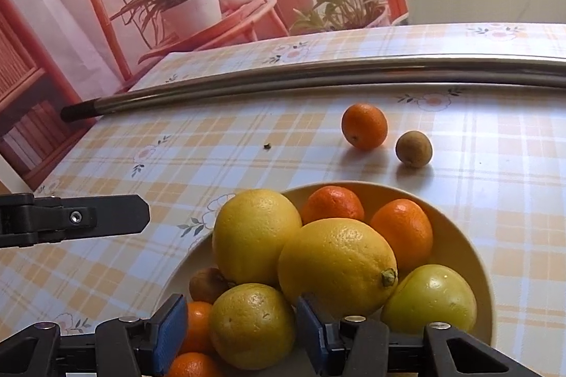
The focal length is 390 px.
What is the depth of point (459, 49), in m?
0.348
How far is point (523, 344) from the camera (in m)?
0.153
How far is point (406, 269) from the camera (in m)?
0.193
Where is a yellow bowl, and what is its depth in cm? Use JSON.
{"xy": [475, 258], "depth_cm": 17.1}
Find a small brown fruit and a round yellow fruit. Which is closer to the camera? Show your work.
Small brown fruit: at (413, 148), depth: about 25.5 cm
Round yellow fruit: at (252, 325), depth: about 18.2 cm
Depths: 18.2 < 25.5
Closer to the camera: round yellow fruit
